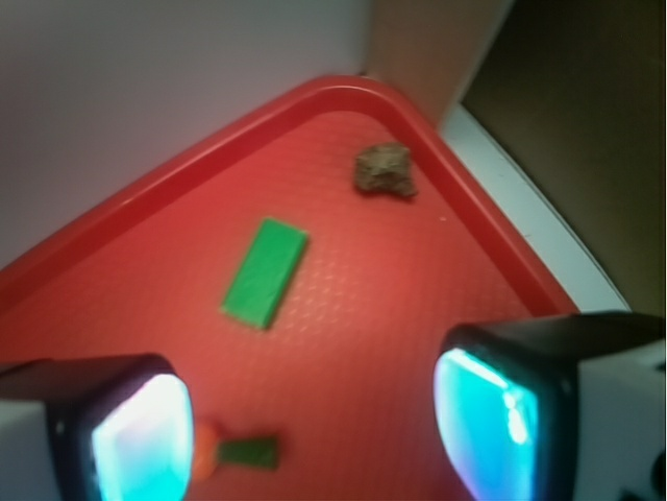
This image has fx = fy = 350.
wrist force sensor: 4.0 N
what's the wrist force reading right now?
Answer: 4.0 N
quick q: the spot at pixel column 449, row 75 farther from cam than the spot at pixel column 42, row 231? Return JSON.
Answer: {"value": false}
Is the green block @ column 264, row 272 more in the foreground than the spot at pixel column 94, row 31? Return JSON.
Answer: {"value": false}
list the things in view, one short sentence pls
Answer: There's a green block, a brown rock-like lump, an orange round thing with a dark green piece beside it, a tray and two gripper fingers.
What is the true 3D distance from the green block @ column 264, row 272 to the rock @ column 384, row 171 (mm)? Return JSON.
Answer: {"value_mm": 90}
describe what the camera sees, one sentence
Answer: A gripper with glowing bluish pads is over a red tray holding a few small objects.
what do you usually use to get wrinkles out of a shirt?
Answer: An iron
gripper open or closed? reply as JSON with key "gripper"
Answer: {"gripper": "open"}
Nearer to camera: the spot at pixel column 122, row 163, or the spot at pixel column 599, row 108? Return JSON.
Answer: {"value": "spot at pixel column 599, row 108"}
